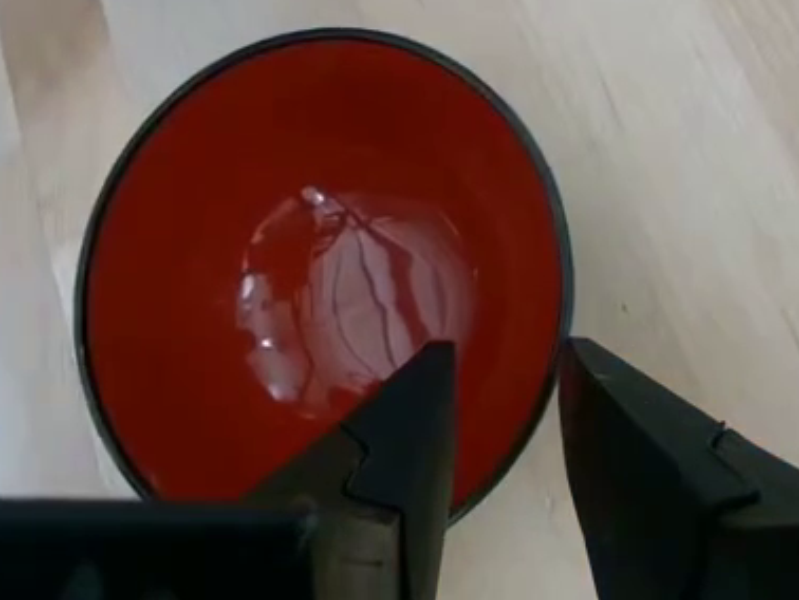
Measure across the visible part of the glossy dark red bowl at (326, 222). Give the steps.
True size ~ 11.1 cm
Edges: (83, 252), (572, 285)
Apparent size = sqrt((572 - 83)**2 + (285 - 252)**2) = 490 px
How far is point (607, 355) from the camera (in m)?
0.097
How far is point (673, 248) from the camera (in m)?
0.184
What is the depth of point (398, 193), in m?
0.171
